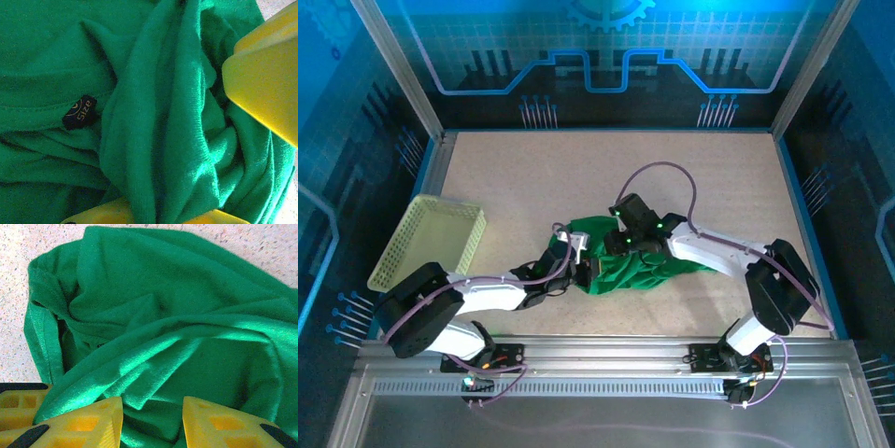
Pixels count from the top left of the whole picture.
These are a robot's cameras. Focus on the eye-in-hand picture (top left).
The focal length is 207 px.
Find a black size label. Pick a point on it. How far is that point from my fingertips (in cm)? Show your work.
Where the fingertips would meet: pixel (155, 203), depth ≈ 9.3 cm
Black size label: pixel (80, 111), depth ≈ 9.7 cm
Forward = object depth − fingertip depth = 9.7 − 9.3 = 0.4 cm
Right of the fingertips ≈ -3.5 cm
Down from the fingertips ≈ -4.1 cm
Total distance = √(forward² + right² + down²) = √(0.4² + (-3.5)² + (-4.1)²) = 5.4 cm
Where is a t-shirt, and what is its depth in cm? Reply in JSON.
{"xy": [157, 133], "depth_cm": 6.7}
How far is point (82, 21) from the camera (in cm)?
10.8
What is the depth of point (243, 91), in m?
0.075
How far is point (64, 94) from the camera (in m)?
0.094
